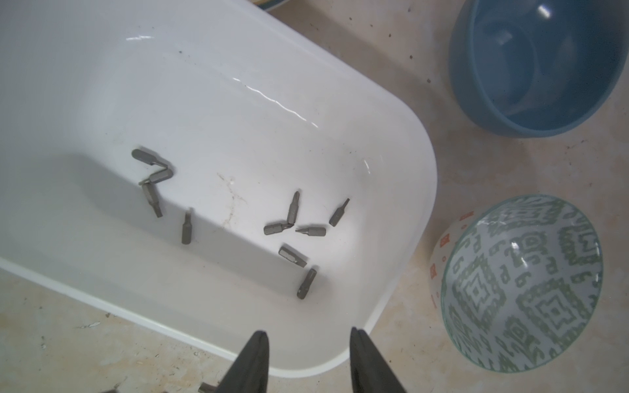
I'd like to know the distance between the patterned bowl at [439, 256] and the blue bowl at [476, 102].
0.101 metres

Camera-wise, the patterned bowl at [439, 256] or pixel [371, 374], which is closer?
Pixel [371, 374]

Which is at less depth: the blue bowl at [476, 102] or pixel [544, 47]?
The blue bowl at [476, 102]

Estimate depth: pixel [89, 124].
0.163 metres

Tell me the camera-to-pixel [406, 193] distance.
0.139 metres

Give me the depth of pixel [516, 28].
0.179 metres

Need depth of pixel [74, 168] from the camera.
0.163 metres

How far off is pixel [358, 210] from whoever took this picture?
0.188 metres

